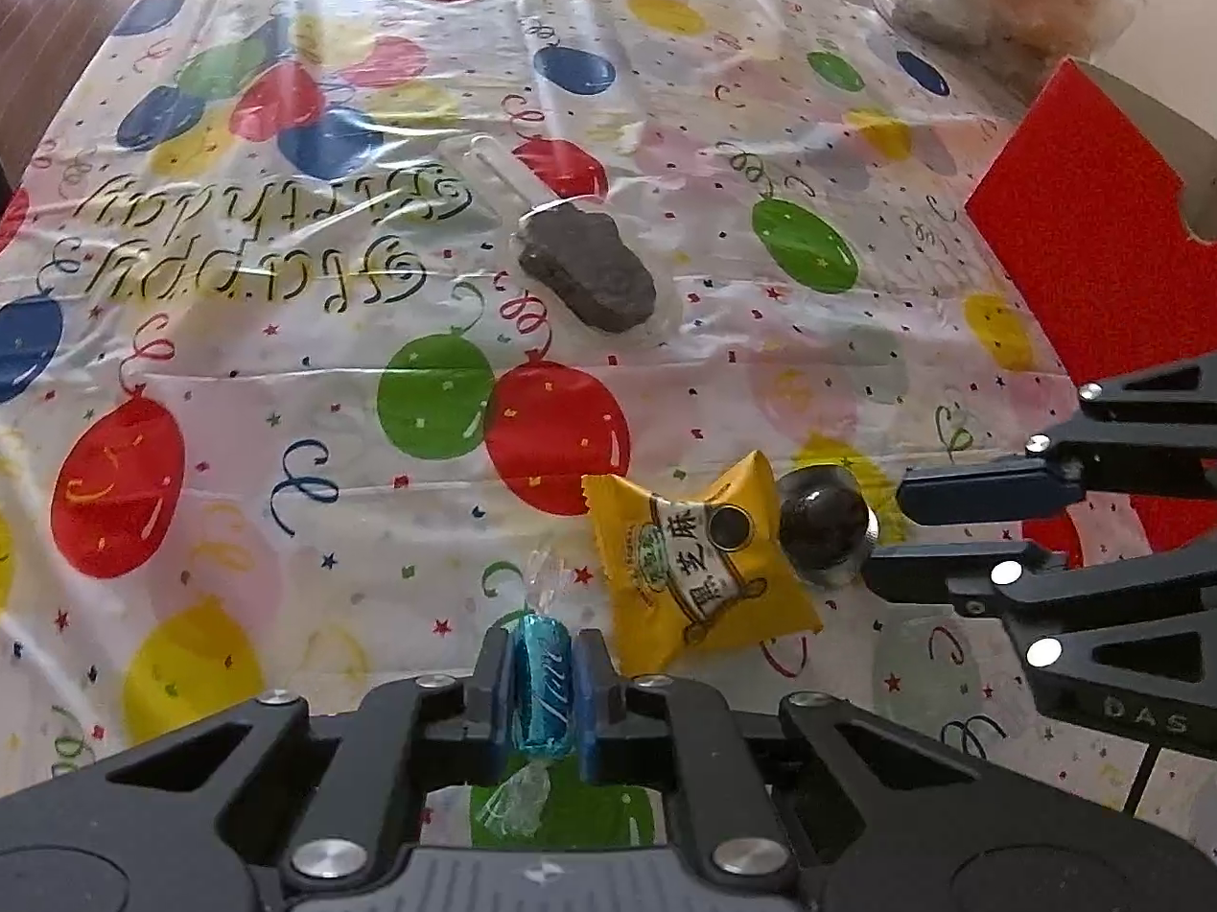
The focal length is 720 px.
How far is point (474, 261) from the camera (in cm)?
23.5
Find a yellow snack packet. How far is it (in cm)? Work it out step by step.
Position in the image: (695, 573)
Edge pixels: (608, 576), (778, 542)
Apparent size = √((778 - 608)² + (576 - 542)²) = 173 px
Physical size ≈ 4.4 cm
Distance = focal length · physical size / apparent size = 720 · 4.4 / 173 = 18.3 cm
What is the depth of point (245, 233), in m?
0.225
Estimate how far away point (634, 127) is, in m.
0.287
